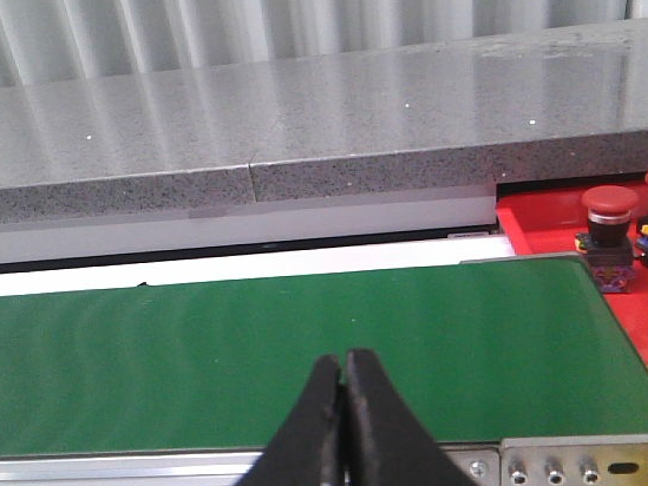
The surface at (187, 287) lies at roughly 15.6in from the camera.
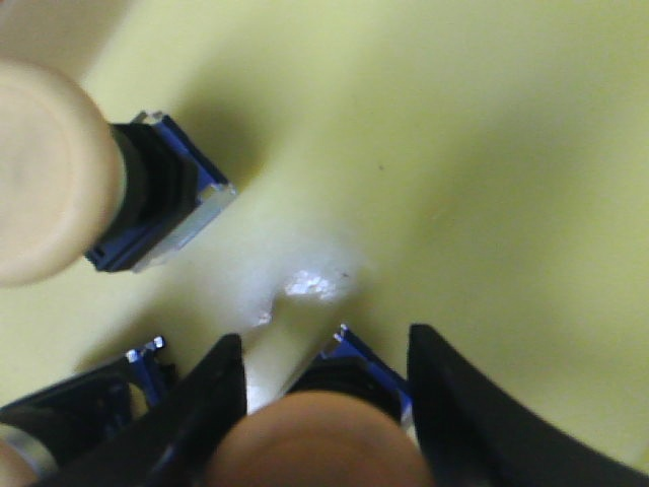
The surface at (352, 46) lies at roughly 6.1in from the camera.
